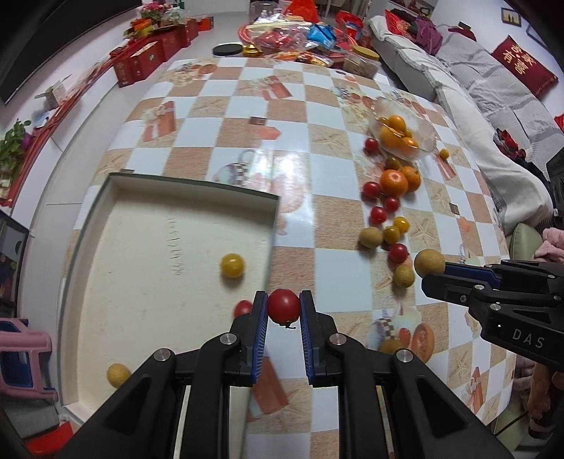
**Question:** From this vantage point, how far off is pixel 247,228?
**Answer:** 0.221 m

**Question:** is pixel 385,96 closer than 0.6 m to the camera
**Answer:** Yes

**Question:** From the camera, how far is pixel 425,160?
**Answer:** 0.312 m

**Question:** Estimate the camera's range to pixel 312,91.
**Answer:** 0.336 m

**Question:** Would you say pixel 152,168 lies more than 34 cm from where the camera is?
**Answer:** No

